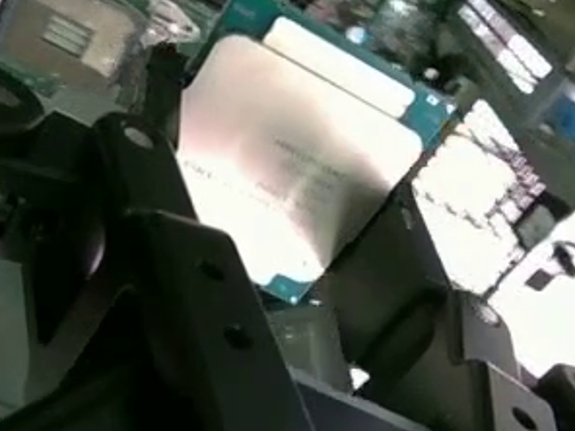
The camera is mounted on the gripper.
### Could you check if pixel 457,150 is closer to the camera than 30 centimetres? Return a boolean.
false

### Could you check if pixel 175,296 is closer to the camera than 10 centimetres? Return a boolean.
true

### Could you check if pixel 245,371 is closer to the camera than 16 centimetres? Return a boolean.
true

### Could you check if pixel 494,387 is closer to the camera than 5 centimetres? Return a boolean.
false

### Could you check if pixel 377,385 is closer to the camera than 30 centimetres? Return a boolean.
true

### Could you check if pixel 527,51 is closer to the camera than 10 centimetres? Return a boolean.
false

### Would you say pixel 74,24 sits under 43 centimetres away from the camera? Return a boolean.
true

### How far would I have to move to get from pixel 74,24 to pixel 527,51 in a straight line? Give it in cm. Reply in plain English.
A straight line from pixel 74,24 to pixel 527,51 would be 18.8 centimetres long.

